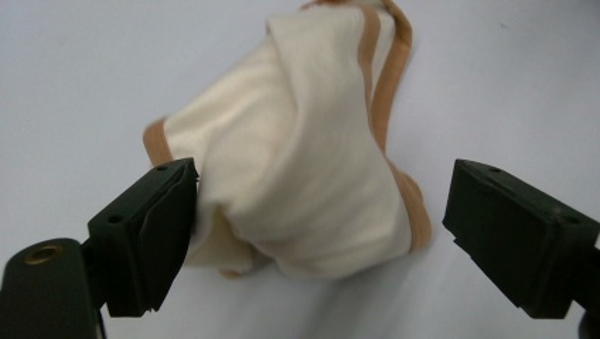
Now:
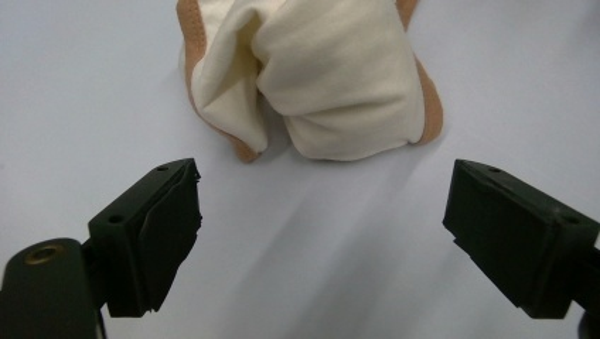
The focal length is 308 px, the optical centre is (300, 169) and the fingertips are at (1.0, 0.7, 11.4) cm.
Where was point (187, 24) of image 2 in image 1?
[155, 157]
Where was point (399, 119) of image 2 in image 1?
[384, 251]
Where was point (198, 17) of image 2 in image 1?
[166, 150]
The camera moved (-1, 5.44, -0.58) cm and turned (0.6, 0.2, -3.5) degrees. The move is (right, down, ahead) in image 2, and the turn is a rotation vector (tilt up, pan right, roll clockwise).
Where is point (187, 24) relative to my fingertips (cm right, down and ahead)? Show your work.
In image 1: (155, 157)
Lens distortion: small
Corrected for the turn = (155, 157) rotated by (-0.6, -0.2, 3.5) degrees = (155, 151)
Disparity in y = 151 - 24 = 127 px
Pixels from centre = 151 - 169 = -18 px
Depth = (focal length · move down - pixels from centre · move ahead) / disparity = (308 · 5.44 - (-18) · (-0.58)) / 127 = (1675.52 - 10.44) / 127 = 1665.08 / 127 = 13.1 cm
Right of the camera = (x - centre x) · depth / focal length = (187 - 300) · 13.1 / 308 = -4.8 cm
Down from the camera = (y - centre y) · depth / focal length = (24 - 169) · 13.1 / 308 = -6.2 cm
Offset = (right, down, depth) - fingertips = (-4.8, -6.2, 13.1) - (1.0, 0.7, 11.4) = (-5.8, -6.9, 1.7) cm
Between the fingers? no
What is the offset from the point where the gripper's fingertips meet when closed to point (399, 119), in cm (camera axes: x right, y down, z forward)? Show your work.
In image 1: (384, 251)
Lens distortion: small
Corrected for the turn = (384, 251) rotated by (-0.6, -0.2, 3.5) degrees = (378, 259)
Disparity in y = 259 - 119 = 140 px
Pixels from centre = 259 - 169 = 90 px
Depth = (focal length · move down - pixels from centre · move ahead) / disparity = (308 · 5.44 - 90 · (-0.58)) / 140 = (1675.52 - (-52.2)) / 140 = 1727.72 / 140 = 12.3 cm
Right of the camera = (x - centre x) · depth / focal length = (399 - 300) · 12.3 / 308 = 4.0 cm
Down from the camera = (y - centre y) · depth / focal length = (119 - 169) · 12.3 / 308 = -2.0 cm
Offset = (right, down, depth) - fingertips = (4.0, -2.0, 12.3) - (1.0, 0.7, 11.4) = (3.0, -2.7, 0.9) cm
Between the fingers? no
